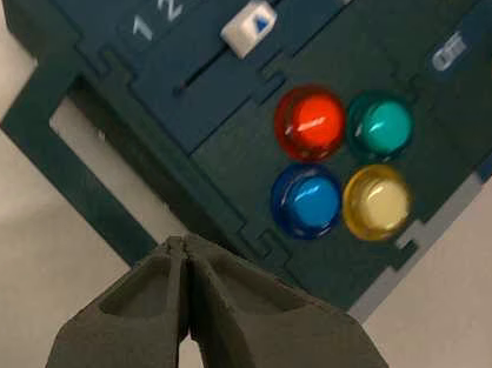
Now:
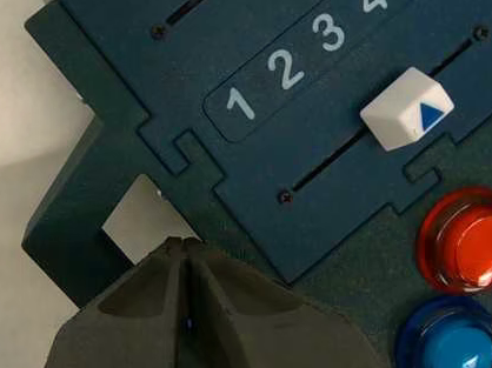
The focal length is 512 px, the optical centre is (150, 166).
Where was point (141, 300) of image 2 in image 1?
on the gripper
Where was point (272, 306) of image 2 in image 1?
on the gripper
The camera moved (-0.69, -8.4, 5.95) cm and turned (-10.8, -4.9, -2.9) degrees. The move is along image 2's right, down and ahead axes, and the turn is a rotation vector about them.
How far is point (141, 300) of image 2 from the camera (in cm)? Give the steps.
Same point in image 1: it moves with the camera, so can't triangulate
Estimated depth ≈ 9.5 cm
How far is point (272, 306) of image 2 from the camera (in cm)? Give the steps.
Same point in image 1: it moves with the camera, so can't triangulate
Estimated depth ≈ 9.1 cm
